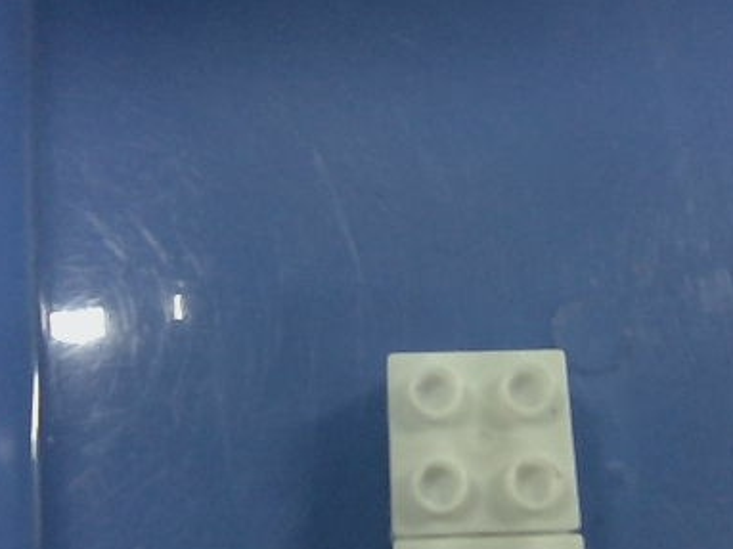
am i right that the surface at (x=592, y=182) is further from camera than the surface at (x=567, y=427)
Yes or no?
Yes
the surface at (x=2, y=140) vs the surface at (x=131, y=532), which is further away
The surface at (x=2, y=140)
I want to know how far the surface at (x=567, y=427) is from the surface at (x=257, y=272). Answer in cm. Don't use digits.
Seven centimetres
